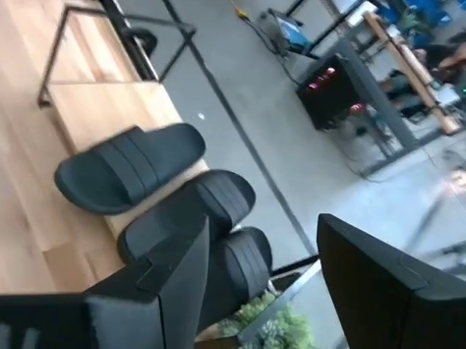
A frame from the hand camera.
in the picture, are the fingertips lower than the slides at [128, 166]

Yes

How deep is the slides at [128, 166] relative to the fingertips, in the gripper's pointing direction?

283 millimeters

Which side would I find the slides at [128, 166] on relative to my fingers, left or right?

Left

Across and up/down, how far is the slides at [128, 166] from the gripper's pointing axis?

149 millimeters left, 79 millimeters down

